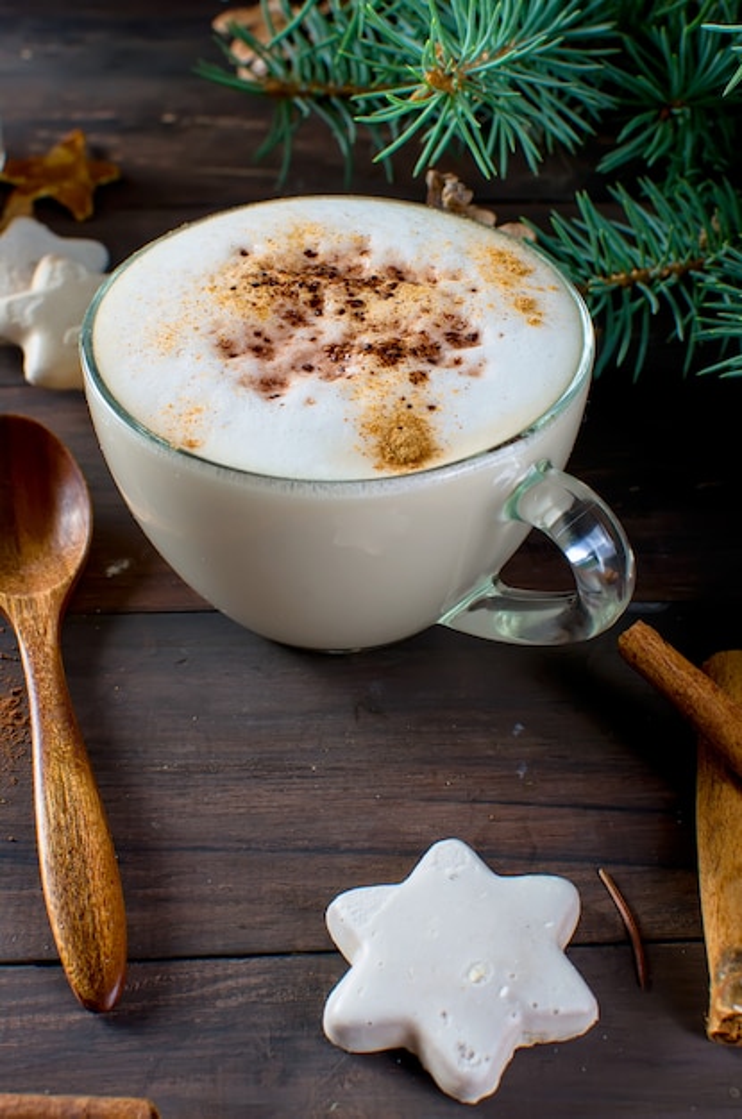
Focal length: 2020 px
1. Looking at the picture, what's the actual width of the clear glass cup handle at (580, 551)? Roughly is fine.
Roughly 3 centimeters.
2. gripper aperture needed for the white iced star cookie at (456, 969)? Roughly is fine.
Maybe 5 centimeters.
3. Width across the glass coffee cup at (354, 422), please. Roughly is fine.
Probably around 9 centimeters.
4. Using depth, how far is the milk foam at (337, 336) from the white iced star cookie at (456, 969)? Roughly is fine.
roughly 12 centimeters
